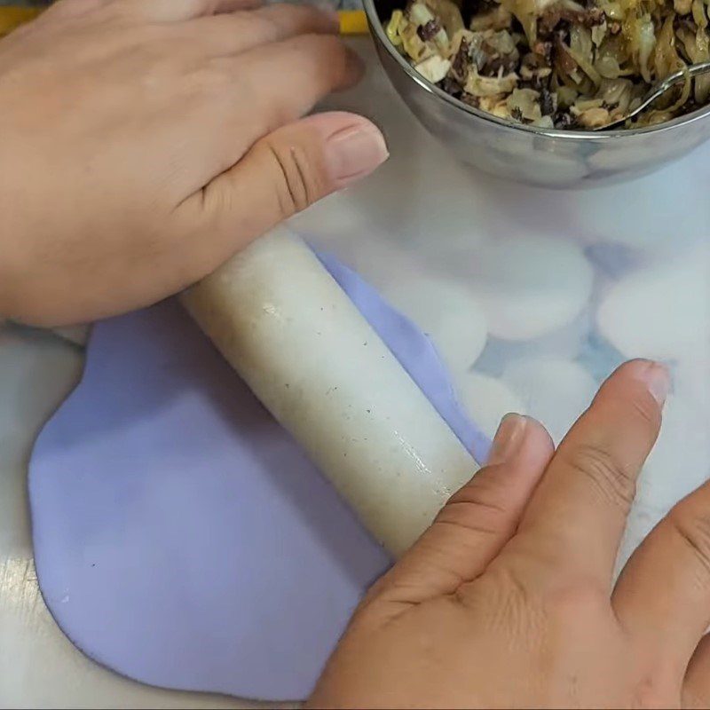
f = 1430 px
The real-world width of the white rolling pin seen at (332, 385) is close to 4.0 cm.
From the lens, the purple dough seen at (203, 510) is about 47.1 cm away.
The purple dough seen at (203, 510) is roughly 14.9 cm across.
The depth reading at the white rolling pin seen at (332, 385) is 44.4 cm.
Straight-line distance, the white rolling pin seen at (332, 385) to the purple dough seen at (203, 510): 6.6 cm.
